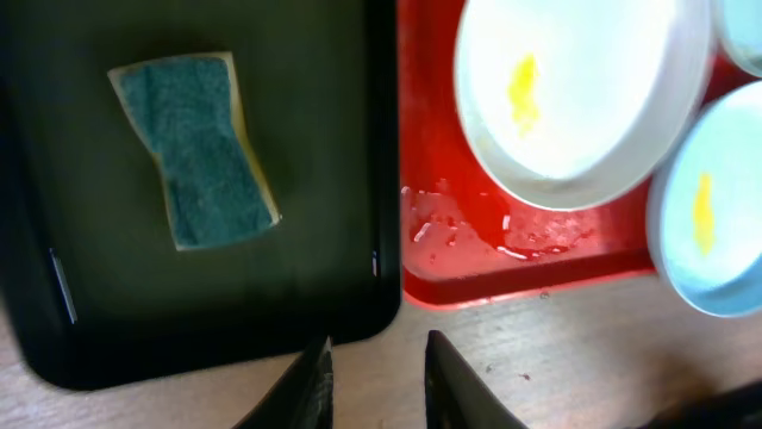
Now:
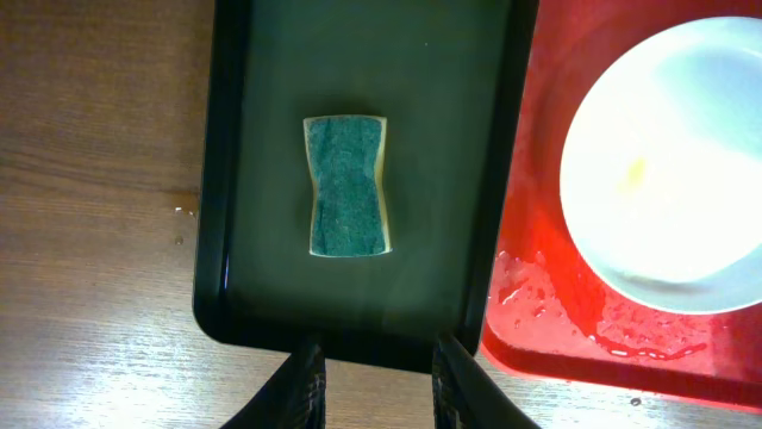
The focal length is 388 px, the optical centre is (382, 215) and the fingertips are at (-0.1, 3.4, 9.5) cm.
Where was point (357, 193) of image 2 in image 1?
[217, 161]
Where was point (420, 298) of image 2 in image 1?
[329, 260]
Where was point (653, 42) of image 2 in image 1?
out of view
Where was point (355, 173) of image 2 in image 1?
[207, 136]
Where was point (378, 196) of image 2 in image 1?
[246, 157]
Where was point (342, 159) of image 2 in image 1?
[183, 120]
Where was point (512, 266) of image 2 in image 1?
[417, 201]
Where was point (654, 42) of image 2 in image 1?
out of view
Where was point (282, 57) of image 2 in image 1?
out of view
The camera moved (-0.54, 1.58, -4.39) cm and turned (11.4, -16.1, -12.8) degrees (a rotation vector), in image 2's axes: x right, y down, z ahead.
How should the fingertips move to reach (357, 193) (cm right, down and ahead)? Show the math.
In image 1: (217, 161)
Lens distortion: small
Without the rotation = (217, 161) rotated by (-11.4, 16.1, 12.8) degrees = (342, 219)
Parallax in y = 219 - 193 = 26 px
Pixels from centre = 219 - 215 = 4 px
Depth = (focal length * move down - pixels from centre * move ahead) / parallax = (388 * 1.58 - 4 * (-4.39)) / 26 = (613.04 - (-17.56)) / 26 = 630.6 / 26 = 24.3 cm
Right of the camera = (x - centre x) * depth / focal length = (357 - 382) * 24.3 / 388 = -1.6 cm
Down from the camera = (y - centre y) * depth / focal length = (193 - 215) * 24.3 / 388 = -1.4 cm
Offset = (right, down, depth) - fingertips = (-1.6, -1.4, 24.3) - (-0.1, 3.4, 9.5) = (-1.5, -4.8, 14.8) cm
Would closing now pinch that exact spot? no
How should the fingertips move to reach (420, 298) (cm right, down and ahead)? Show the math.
In image 1: (329, 260)
Lens distortion: small
Without the rotation = (329, 260) rotated by (-11.4, 16.1, 12.8) degrees = (420, 340)
Parallax in y = 340 - 298 = 42 px
Pixels from centre = 340 - 215 = 125 px
Depth = (focal length * move down - pixels from centre * move ahead) / parallax = (388 * 1.58 - 125 * (-4.39)) / 42 = (613.04 - (-548.75)) / 42 = 1161.79 / 42 = 27.7 cm
Right of the camera = (x - centre x) * depth / focal length = (420 - 382) * 27.7 / 388 = 2.7 cm
Down from the camera = (y - centre y) * depth / focal length = (298 - 215) * 27.7 / 388 = 5.9 cm
Offset = (right, down, depth) - fingertips = (2.7, 5.9, 27.7) - (-0.1, 3.4, 9.5) = (2.8, 2.5, 18.2) cm
Would closing now pinch that exact spot? no
